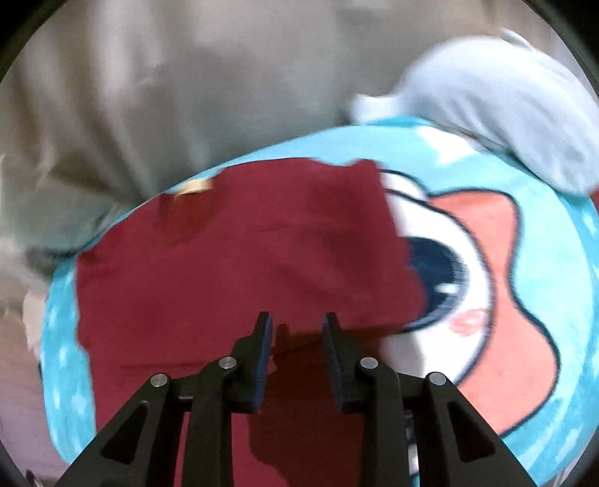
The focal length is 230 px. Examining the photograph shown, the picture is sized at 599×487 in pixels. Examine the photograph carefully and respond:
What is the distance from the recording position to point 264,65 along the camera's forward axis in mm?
210

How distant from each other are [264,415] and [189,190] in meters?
0.274

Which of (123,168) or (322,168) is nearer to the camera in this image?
(322,168)

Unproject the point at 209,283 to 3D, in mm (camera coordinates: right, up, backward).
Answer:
(-84, -25, -211)

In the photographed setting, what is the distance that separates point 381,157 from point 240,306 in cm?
22.7

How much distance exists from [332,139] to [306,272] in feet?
0.618

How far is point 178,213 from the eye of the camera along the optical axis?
0.268m

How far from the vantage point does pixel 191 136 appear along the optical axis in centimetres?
28.8

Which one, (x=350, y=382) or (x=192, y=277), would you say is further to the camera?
(x=192, y=277)

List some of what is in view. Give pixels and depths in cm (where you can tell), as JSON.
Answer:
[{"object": "dark red garment", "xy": [239, 258], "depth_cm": 21.5}, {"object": "pale blue cloth", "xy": [498, 108]}, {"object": "turquoise star-print blanket", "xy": [554, 269]}]

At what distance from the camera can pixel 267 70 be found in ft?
0.716

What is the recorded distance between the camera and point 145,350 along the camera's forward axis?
19.1 cm

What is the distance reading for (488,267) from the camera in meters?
0.161

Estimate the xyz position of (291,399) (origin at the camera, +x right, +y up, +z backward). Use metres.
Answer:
(-0.004, -0.107, -0.151)

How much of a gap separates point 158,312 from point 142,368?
6.5cm

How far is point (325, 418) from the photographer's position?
0.456ft

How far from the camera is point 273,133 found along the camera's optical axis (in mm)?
317

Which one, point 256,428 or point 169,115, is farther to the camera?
point 169,115
